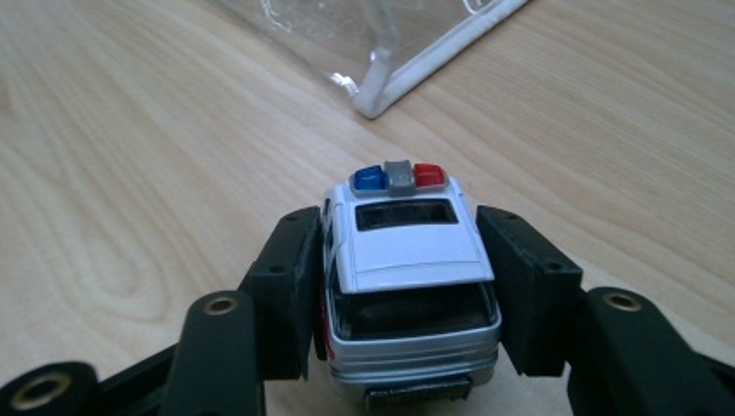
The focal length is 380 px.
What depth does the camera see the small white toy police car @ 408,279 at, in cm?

6.9 cm.

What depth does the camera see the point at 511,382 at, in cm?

10.4 cm.

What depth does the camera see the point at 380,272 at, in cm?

7.0 cm.

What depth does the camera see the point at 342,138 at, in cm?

15.2 cm.

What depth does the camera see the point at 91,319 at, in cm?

10.8 cm.

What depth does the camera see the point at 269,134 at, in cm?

15.1 cm.

